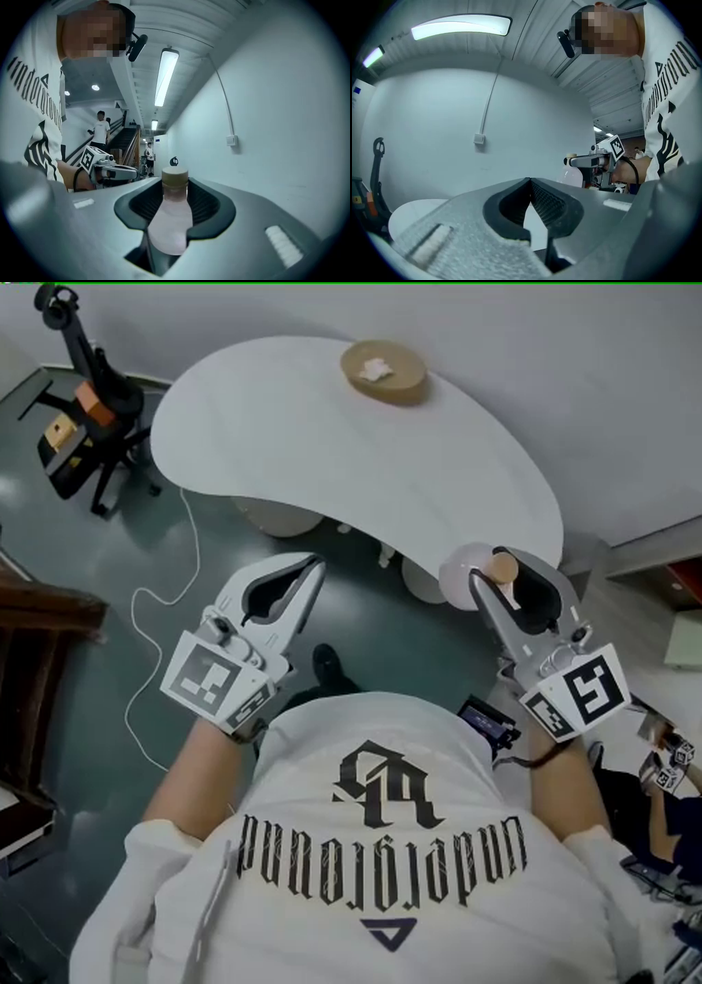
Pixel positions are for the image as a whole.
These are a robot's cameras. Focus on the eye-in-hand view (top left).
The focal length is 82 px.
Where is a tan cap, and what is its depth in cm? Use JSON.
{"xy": [175, 176], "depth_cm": 8.7}
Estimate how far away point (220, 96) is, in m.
0.814
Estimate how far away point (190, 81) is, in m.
1.534
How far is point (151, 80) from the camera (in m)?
1.460
